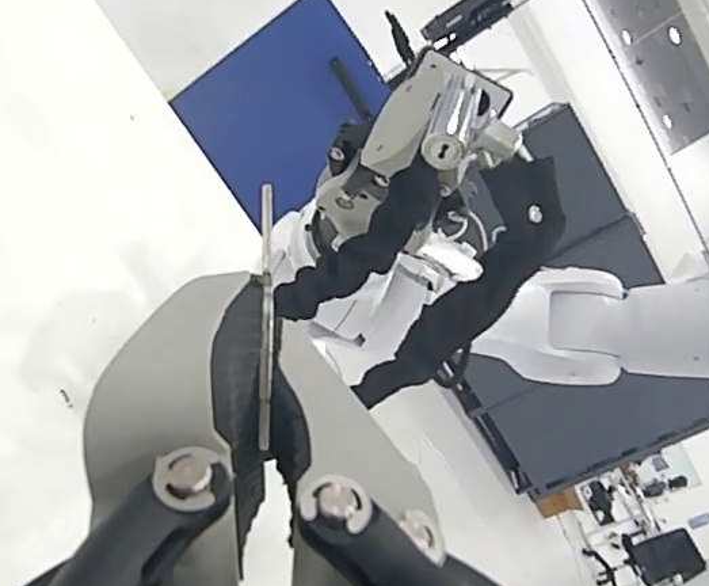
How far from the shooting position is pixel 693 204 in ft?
22.355

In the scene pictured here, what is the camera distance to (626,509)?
19.588ft

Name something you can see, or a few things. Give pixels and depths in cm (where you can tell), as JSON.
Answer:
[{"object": "keyhole", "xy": [443, 148], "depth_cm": 30.9}, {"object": "key", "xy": [266, 257]}]

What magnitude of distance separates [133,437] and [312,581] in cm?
3.5

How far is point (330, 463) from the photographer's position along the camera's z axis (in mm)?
97

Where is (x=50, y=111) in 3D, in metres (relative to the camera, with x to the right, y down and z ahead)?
(-0.249, -0.150, 0.512)

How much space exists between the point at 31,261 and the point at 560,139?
400.3cm

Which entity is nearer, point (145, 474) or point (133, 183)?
point (145, 474)

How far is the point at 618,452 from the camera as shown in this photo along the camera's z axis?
4623mm

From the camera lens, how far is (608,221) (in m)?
4.120

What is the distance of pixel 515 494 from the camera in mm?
4995

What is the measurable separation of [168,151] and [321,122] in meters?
0.602

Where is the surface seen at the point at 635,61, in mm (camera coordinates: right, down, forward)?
(2591, -2140, 6447)

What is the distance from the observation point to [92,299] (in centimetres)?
42.3

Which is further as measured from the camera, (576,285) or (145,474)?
(576,285)

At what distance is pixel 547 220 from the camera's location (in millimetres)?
330

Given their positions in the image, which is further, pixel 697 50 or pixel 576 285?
pixel 697 50

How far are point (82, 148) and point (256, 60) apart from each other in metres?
0.784
